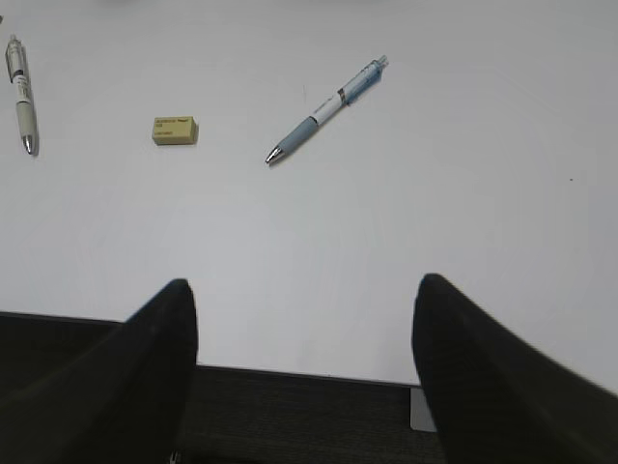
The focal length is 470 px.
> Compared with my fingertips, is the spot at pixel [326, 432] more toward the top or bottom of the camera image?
The spot at pixel [326, 432] is nearer the bottom of the camera image than the fingertips.
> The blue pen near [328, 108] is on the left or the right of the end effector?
Easy: right.
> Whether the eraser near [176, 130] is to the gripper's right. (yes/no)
No
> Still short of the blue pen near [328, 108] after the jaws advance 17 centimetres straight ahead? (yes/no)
Yes
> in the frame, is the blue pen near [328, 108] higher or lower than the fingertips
The blue pen near [328, 108] is higher in the frame.
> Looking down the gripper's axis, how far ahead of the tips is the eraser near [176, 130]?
About 0.282 metres along the axis.
